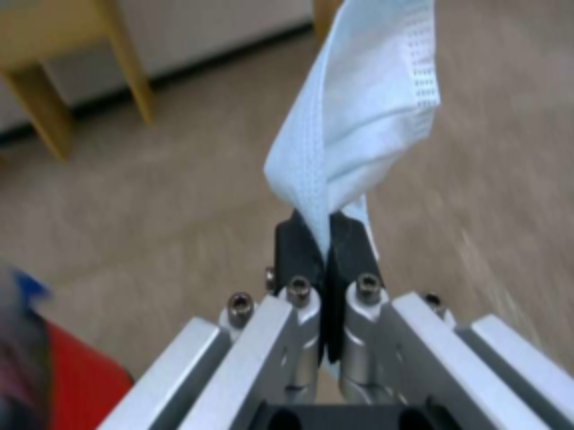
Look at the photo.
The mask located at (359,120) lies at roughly 11.6 centimeters from the camera.
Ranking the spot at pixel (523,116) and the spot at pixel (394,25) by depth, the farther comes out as the spot at pixel (523,116).
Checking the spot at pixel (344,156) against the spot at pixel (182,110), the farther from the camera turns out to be the spot at pixel (182,110).
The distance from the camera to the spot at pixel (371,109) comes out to 11.4 centimeters.
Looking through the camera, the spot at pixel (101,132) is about 113.8 centimeters away.
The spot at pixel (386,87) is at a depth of 11.2 centimeters.
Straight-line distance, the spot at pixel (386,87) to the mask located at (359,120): 1.4 centimeters.
